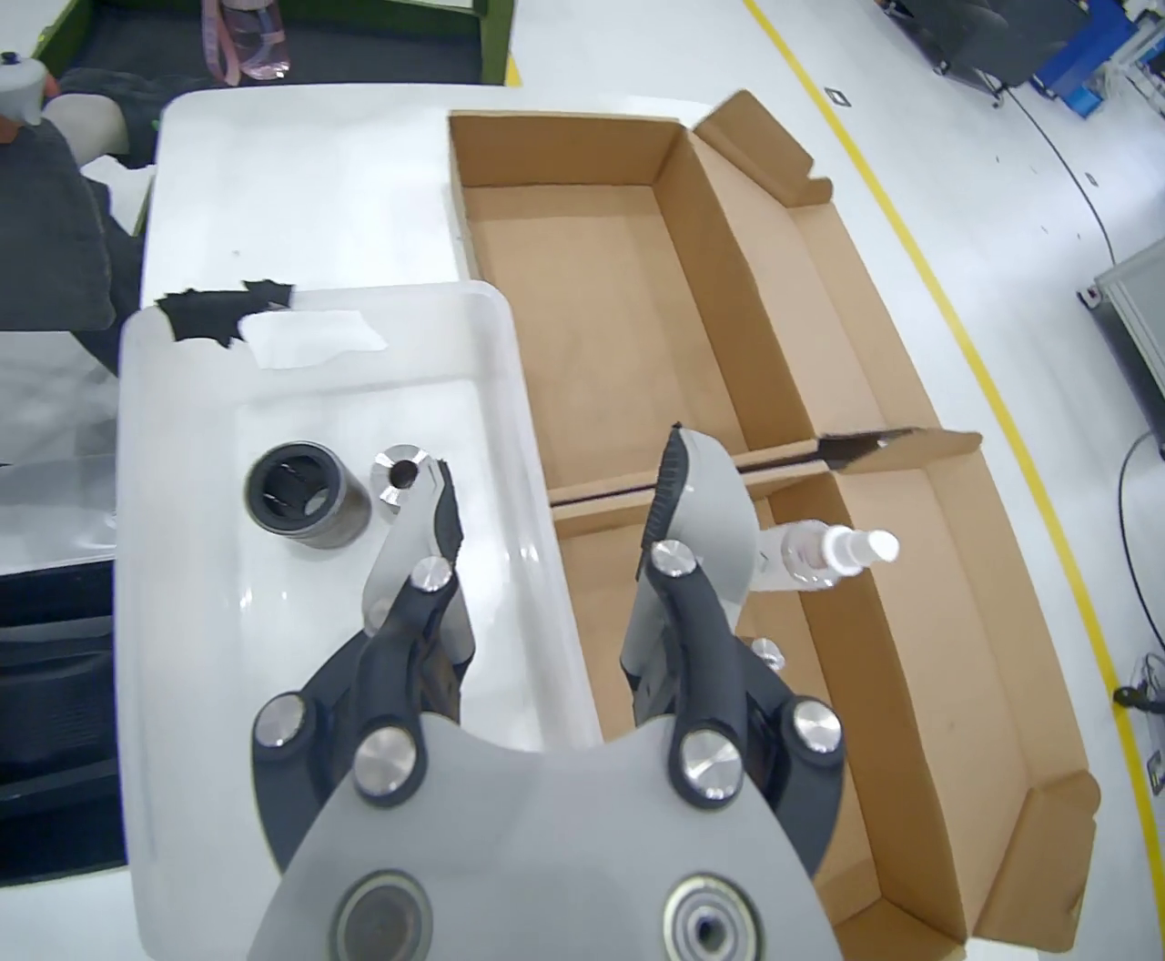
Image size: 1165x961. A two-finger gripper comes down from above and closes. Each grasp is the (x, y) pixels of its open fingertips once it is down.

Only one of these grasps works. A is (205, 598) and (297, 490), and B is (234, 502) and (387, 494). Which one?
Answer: B

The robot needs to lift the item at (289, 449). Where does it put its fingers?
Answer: [[268, 551], [355, 451]]

